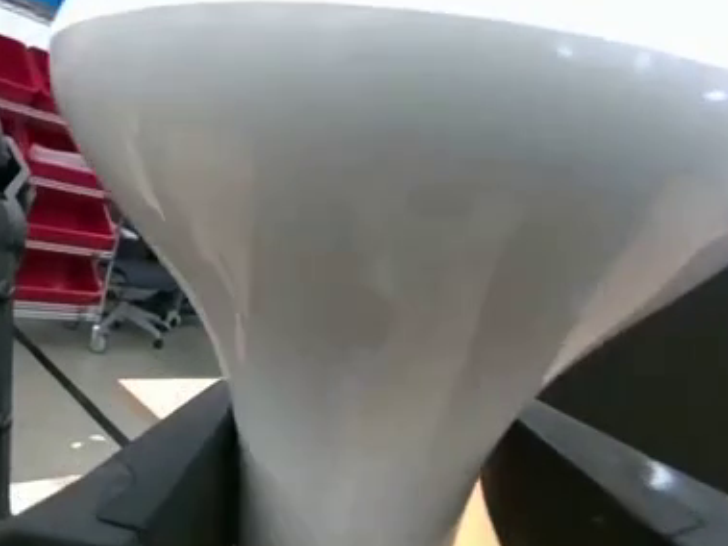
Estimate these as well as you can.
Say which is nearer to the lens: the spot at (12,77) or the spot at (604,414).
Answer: spot at (604,414)
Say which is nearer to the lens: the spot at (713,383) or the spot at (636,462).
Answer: spot at (636,462)
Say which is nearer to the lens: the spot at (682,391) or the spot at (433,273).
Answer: spot at (433,273)
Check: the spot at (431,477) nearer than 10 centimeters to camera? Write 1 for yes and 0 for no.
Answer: 1
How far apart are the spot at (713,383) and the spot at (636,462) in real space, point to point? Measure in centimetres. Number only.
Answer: 122.3
